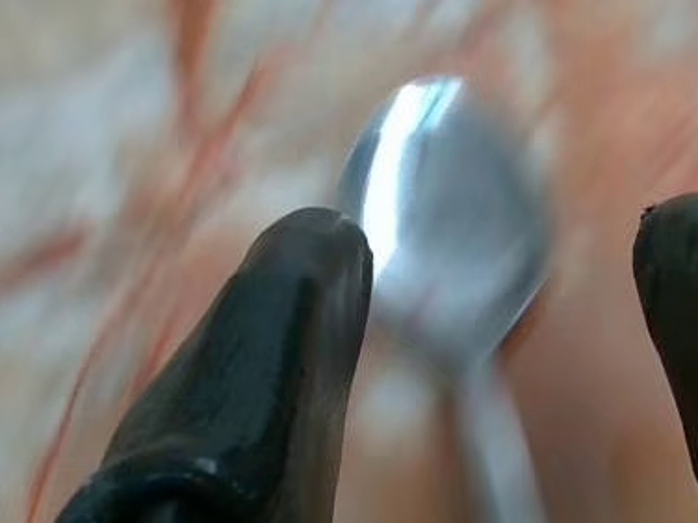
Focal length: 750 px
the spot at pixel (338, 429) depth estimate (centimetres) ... 8.6
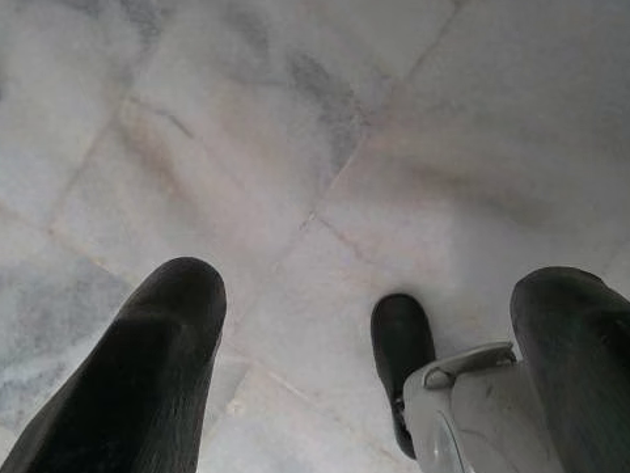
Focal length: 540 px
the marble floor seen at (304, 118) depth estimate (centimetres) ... 63.7
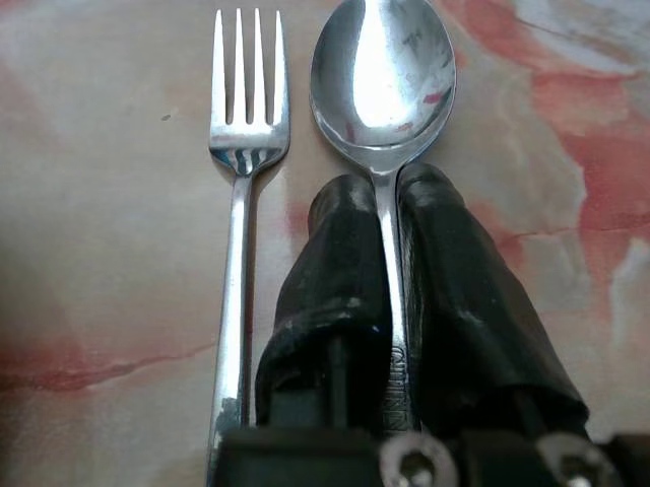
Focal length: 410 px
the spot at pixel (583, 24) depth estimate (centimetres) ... 15.6
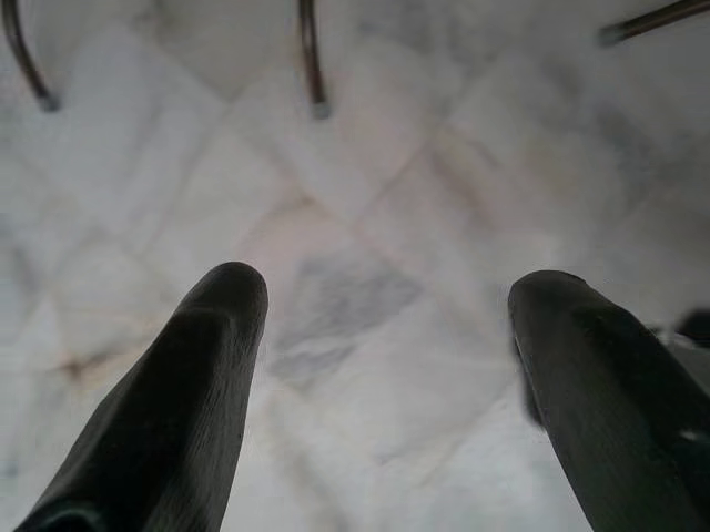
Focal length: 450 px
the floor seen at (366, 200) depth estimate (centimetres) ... 64.5
